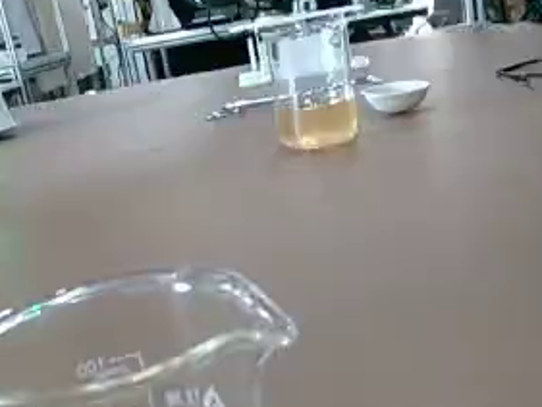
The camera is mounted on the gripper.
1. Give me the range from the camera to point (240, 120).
35.1 inches or so.
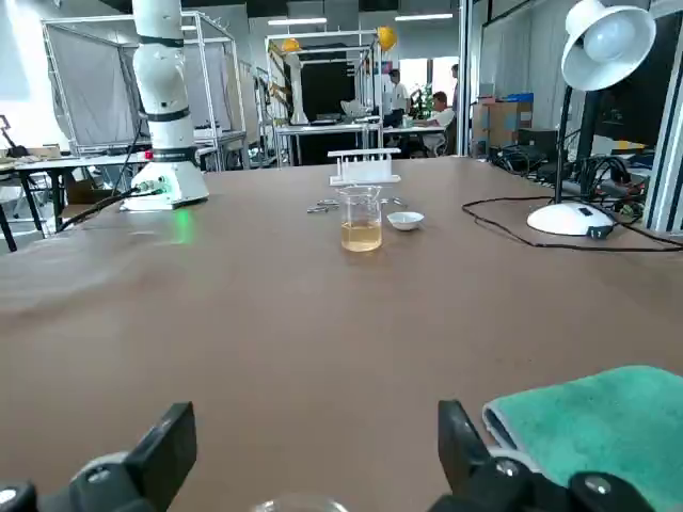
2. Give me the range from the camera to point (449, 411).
5.1 inches or so.
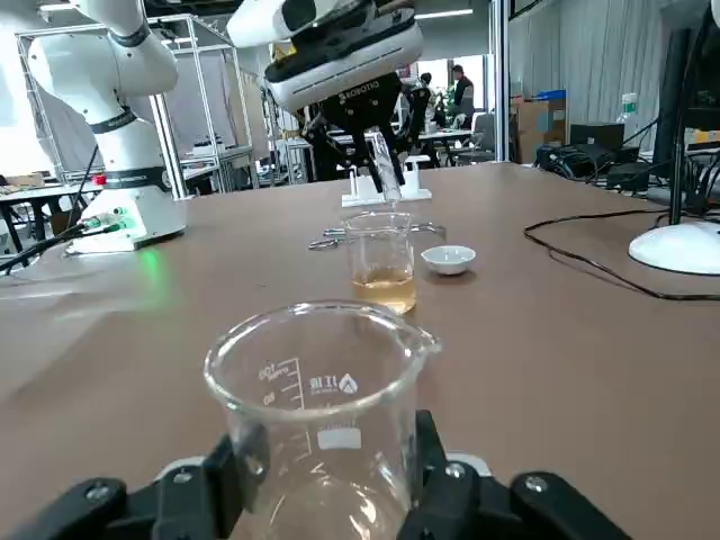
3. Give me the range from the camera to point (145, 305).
22.4 inches or so.
